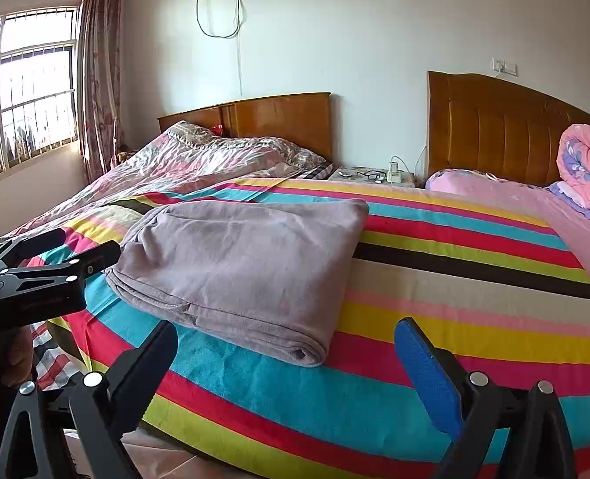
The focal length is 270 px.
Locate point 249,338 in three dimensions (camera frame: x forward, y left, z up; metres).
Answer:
(0.213, 0.038, -0.083)

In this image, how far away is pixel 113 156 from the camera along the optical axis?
1863mm

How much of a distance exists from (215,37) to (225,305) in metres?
2.169

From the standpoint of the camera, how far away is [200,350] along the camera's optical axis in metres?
0.229

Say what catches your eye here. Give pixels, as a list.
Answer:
- window [5,90]

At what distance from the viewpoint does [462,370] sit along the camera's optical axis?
0.228 ft

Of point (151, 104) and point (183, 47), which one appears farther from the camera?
point (151, 104)

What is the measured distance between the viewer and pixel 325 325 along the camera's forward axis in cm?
21.5

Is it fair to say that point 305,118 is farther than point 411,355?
Yes

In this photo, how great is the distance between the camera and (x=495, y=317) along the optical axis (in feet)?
0.757

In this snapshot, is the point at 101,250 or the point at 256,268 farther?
the point at 256,268

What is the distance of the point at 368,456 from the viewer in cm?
13.7

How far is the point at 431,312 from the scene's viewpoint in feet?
0.837

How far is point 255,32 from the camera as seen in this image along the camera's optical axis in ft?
4.872

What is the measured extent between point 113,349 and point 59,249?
368mm

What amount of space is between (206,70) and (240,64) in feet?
1.038

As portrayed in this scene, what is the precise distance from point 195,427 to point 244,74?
2.043m

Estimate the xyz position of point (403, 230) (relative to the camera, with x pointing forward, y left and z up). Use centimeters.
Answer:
(41.9, -17.9, 1.5)
